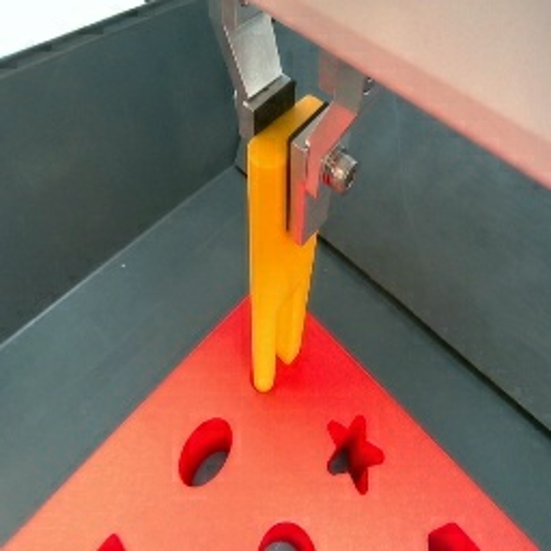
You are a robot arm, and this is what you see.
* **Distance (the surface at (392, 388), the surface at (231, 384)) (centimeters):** 14.6
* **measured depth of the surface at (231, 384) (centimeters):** 23.4
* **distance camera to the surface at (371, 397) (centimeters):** 23.4
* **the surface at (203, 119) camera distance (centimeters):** 37.9
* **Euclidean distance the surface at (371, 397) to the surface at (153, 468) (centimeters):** 14.7
